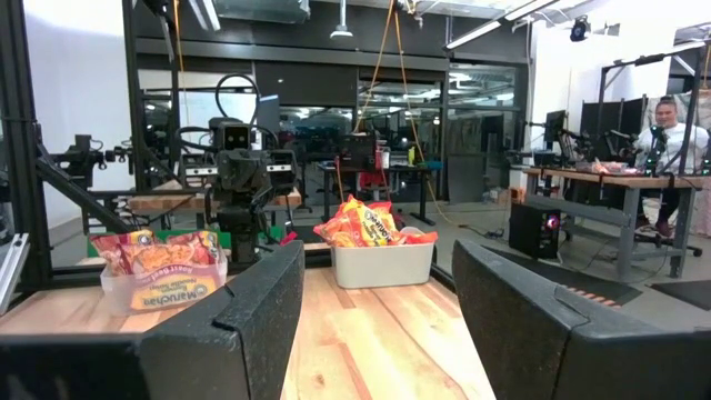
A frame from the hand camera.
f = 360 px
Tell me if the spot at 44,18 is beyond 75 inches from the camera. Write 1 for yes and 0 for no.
1
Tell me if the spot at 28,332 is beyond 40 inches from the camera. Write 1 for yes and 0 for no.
0
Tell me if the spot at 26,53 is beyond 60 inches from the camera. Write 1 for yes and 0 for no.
0
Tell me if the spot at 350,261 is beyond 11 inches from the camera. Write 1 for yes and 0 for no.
1
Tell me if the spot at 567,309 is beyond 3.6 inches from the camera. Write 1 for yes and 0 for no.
0
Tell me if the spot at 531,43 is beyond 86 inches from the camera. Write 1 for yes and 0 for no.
1
